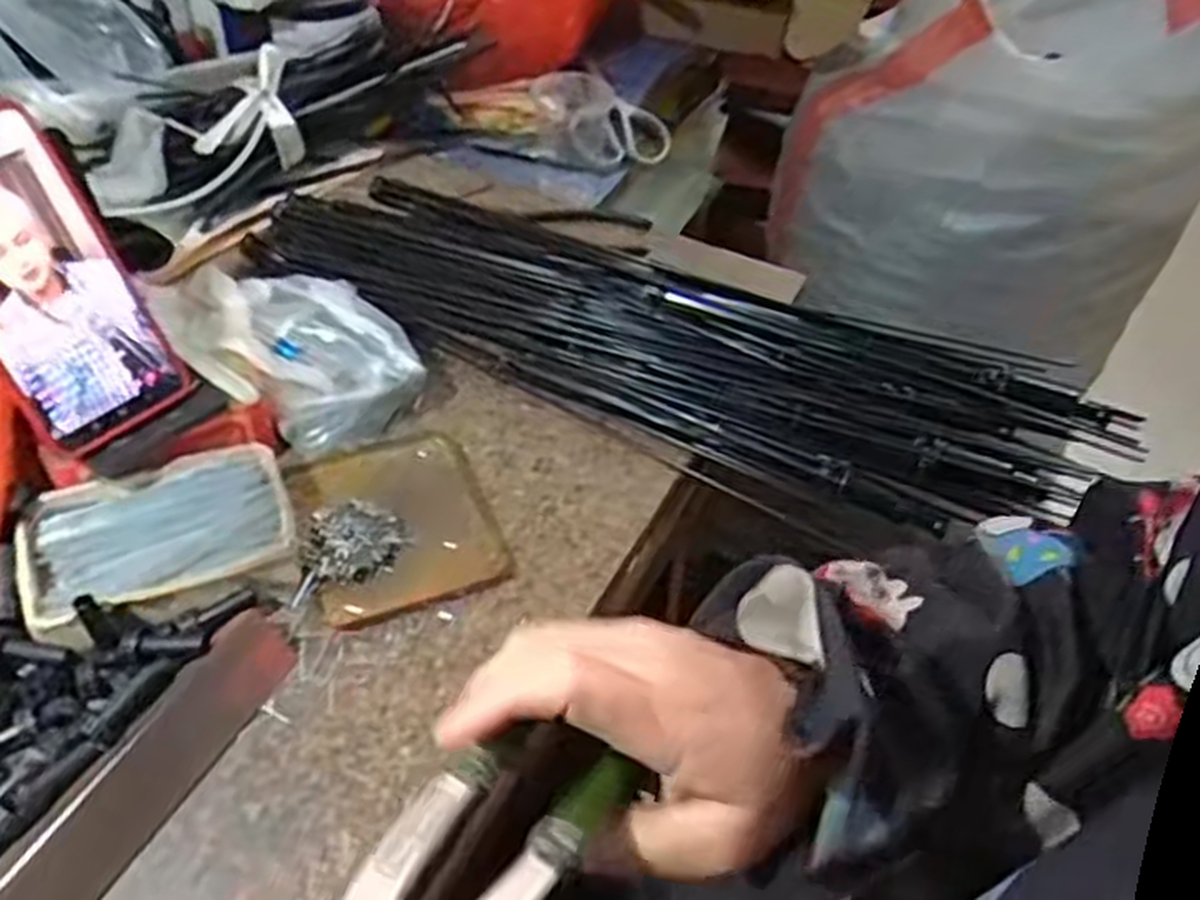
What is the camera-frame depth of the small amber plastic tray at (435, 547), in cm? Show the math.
Opposite edges: (320, 606), (509, 550)
Real span parallel to the image plane ≈ 10.9 cm
Span in the image = sqrt((509 - 320)^2 + (606 - 550)^2) = 197 px
Focal length ≈ 1030 px
Distance from the camera = focal length * real span / span in the image = 1030 * 10.9 / 197 = 57.0 cm
